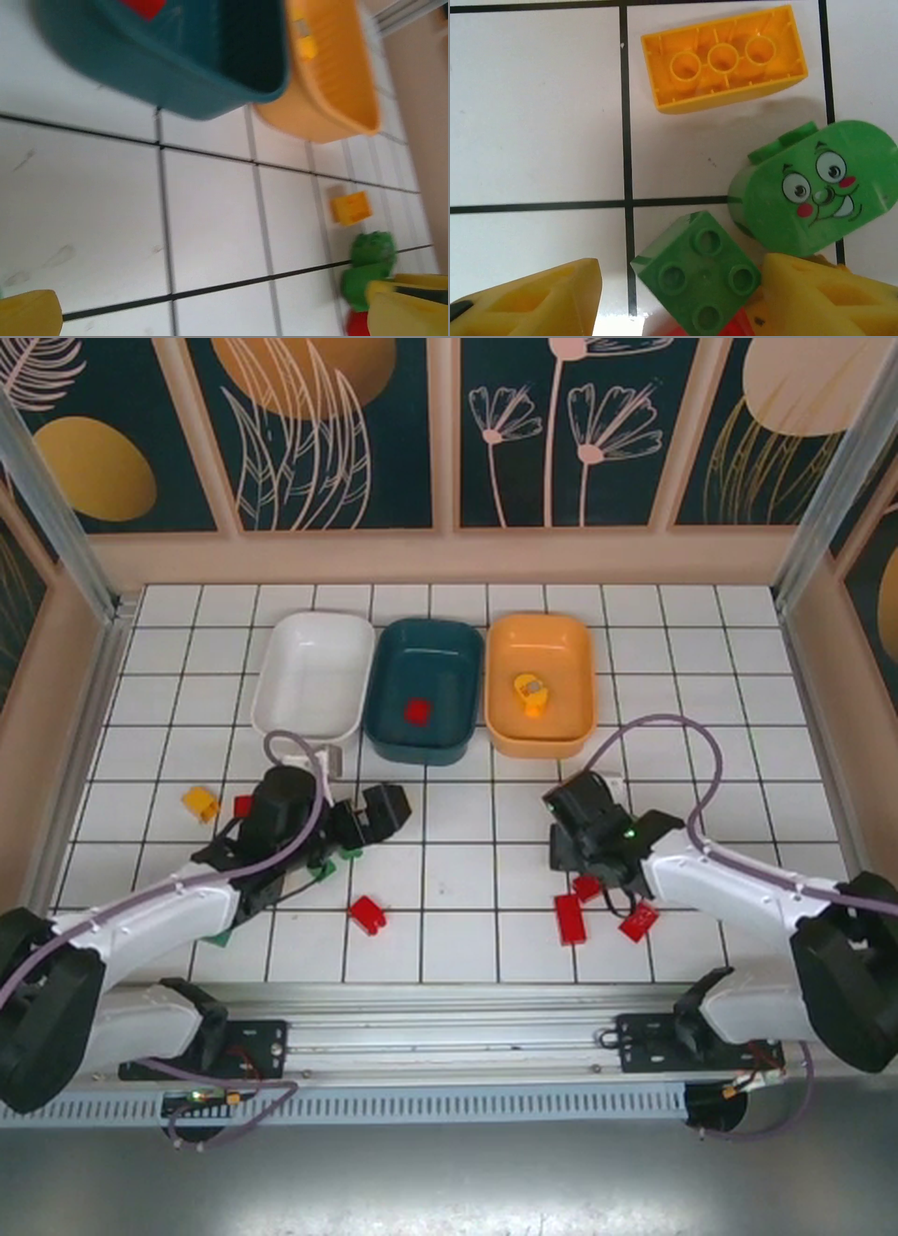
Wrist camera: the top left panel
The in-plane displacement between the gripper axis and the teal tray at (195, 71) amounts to one centimetre to the left and six centimetres up.
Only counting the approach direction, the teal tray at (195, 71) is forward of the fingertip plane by ten centimetres.
